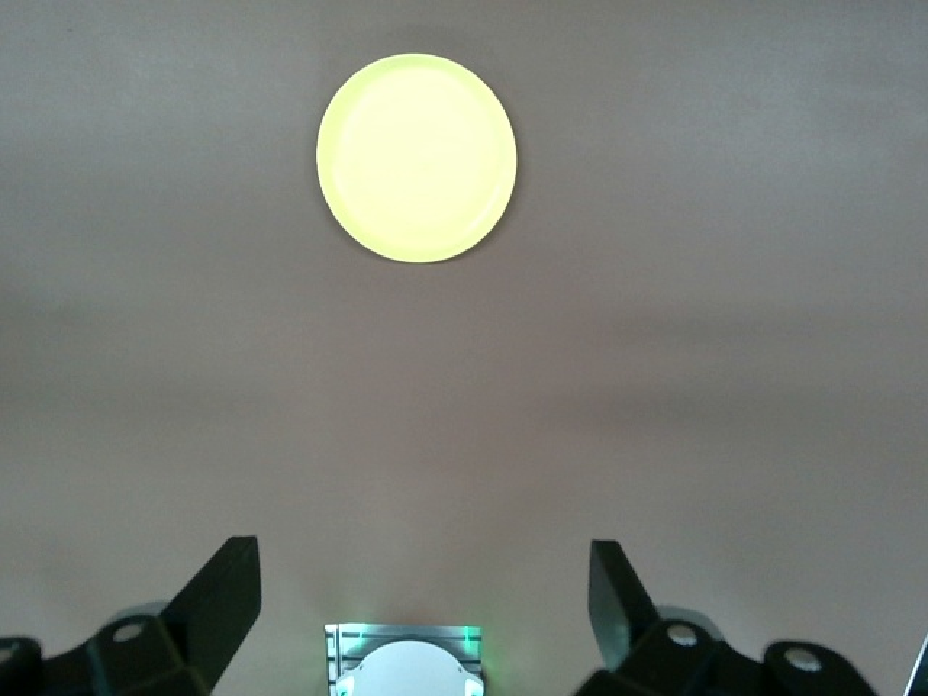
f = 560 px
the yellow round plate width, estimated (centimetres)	18.6
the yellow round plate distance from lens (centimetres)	53.4
